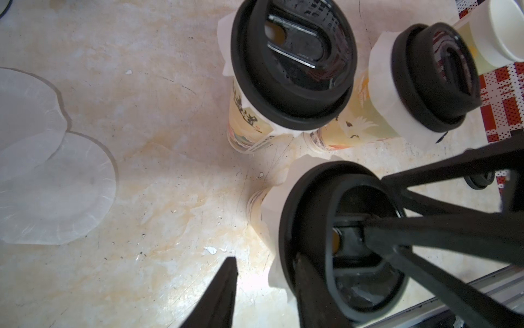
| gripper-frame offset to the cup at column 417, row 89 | 116 mm right, 71 mm up and 86 mm forward |
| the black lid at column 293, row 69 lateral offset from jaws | 16 mm right |
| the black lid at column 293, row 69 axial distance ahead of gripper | 52 mm |
